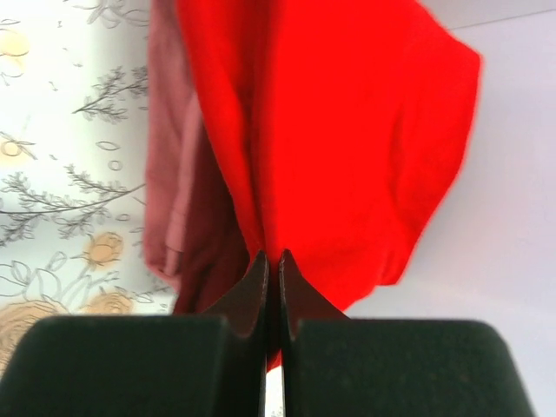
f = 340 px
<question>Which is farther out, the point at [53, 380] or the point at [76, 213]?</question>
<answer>the point at [76, 213]</answer>
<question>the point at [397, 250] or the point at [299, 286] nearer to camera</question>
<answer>the point at [299, 286]</answer>
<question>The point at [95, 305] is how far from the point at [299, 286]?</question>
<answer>roughly 15 centimetres</answer>
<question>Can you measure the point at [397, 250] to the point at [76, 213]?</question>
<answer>roughly 22 centimetres</answer>
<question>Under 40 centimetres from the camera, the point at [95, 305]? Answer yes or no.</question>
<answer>yes</answer>
